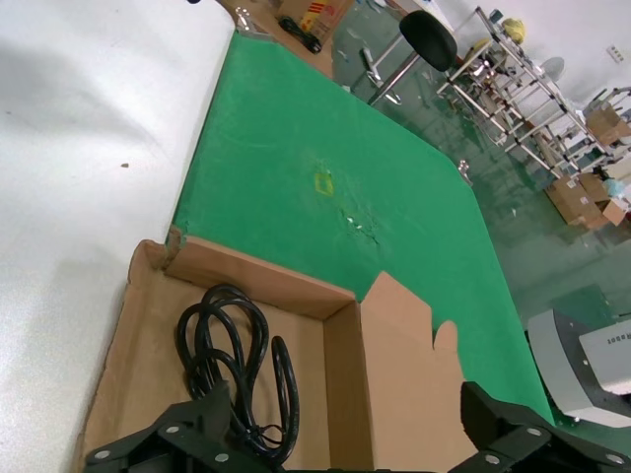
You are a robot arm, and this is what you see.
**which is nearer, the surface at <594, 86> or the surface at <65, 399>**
the surface at <65, 399>

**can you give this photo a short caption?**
a black cable lies coiled in an open cardboard box beside a green surface.

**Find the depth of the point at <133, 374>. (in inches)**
11in

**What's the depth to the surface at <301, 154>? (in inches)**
22in

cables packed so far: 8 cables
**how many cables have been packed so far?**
8 cables

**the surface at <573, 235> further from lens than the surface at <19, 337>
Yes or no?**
yes

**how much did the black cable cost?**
can't tell from the photo

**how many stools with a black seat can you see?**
just one

